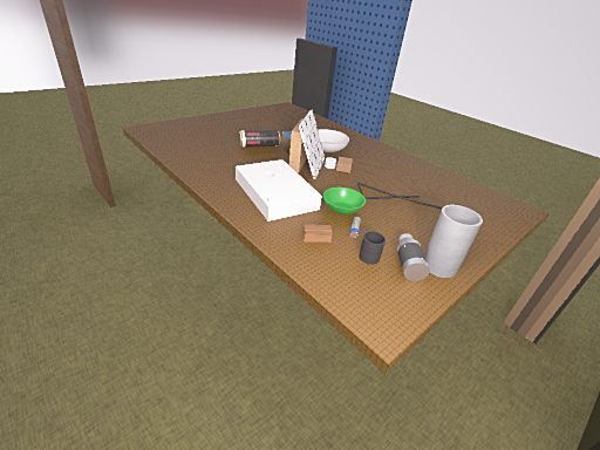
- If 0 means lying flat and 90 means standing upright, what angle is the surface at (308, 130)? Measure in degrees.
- 69 degrees
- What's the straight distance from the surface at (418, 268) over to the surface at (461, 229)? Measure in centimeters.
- 11 centimeters
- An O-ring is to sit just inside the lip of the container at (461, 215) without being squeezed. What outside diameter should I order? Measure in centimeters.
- 7 centimeters
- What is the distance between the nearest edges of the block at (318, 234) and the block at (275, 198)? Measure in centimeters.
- 7 centimeters
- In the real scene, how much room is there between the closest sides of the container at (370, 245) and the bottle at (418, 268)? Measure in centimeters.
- 3 centimeters
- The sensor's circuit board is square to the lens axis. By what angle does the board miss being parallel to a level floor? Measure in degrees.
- 55 degrees
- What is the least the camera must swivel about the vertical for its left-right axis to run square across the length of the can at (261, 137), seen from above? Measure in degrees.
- 70 degrees
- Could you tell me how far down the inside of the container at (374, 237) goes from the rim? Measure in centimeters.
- 5 centimeters
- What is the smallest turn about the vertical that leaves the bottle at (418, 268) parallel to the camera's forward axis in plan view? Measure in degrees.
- 0 degrees
